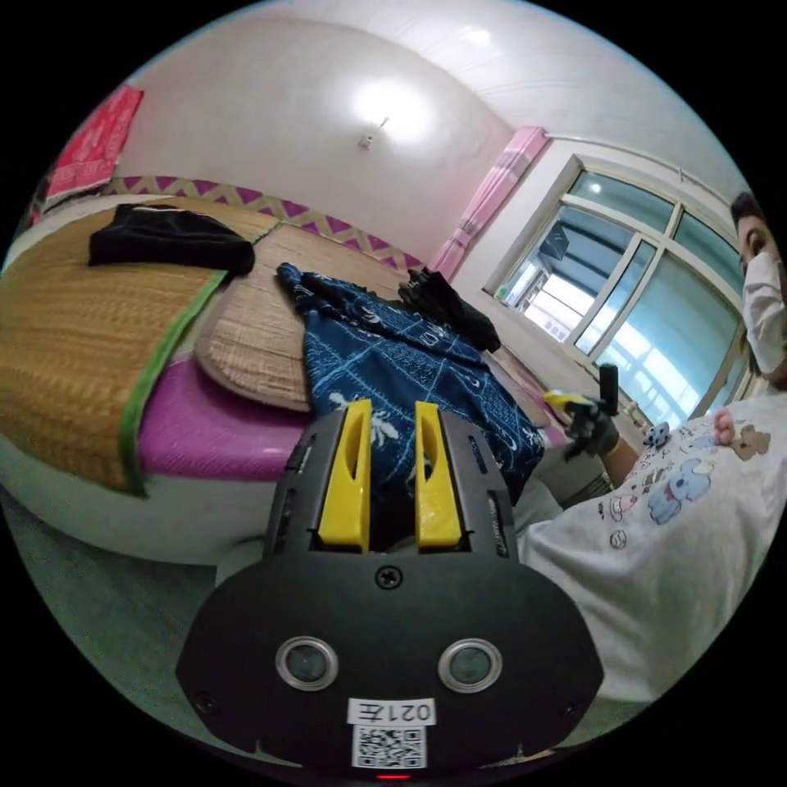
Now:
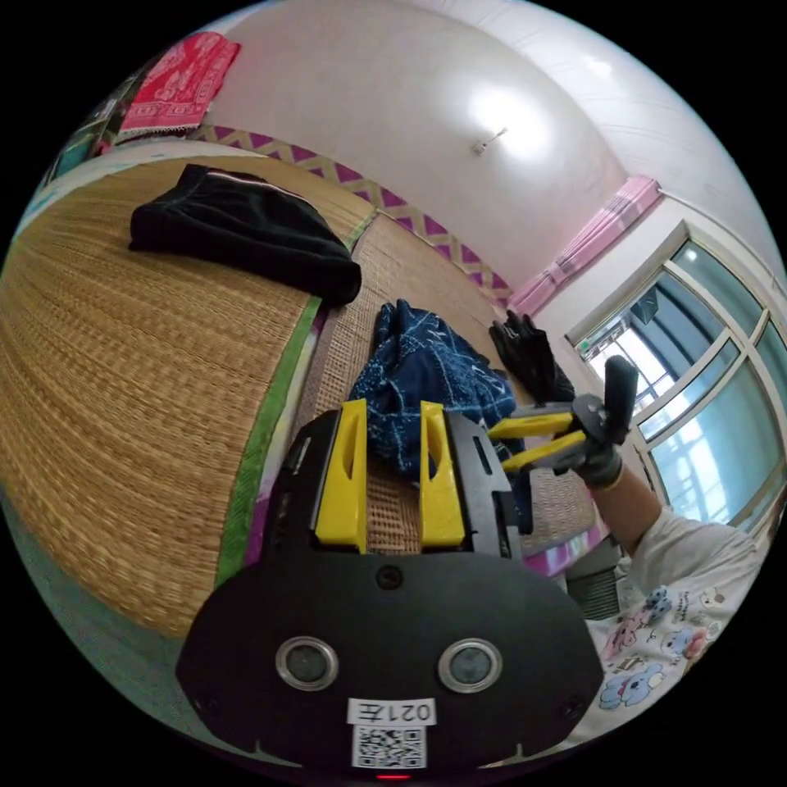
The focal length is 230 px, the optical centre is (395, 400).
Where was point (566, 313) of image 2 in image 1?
[479, 269]
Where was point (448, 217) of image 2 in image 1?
[348, 212]
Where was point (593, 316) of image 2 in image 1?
[504, 263]
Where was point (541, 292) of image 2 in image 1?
[451, 258]
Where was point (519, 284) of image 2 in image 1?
[430, 257]
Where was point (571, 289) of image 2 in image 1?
[479, 247]
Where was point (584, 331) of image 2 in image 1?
[500, 280]
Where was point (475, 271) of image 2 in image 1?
[386, 256]
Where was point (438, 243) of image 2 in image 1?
[345, 239]
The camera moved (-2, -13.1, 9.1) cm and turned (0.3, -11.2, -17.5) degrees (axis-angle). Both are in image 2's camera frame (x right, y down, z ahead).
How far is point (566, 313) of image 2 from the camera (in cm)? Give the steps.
Same point in image 1: (479, 269)
Lens distortion: too large to triangulate
Estimated depth: about 169.1 cm
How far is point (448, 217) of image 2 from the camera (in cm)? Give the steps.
Same point in image 1: (348, 212)
Lens distortion: too large to triangulate
Estimated depth: about 165.1 cm
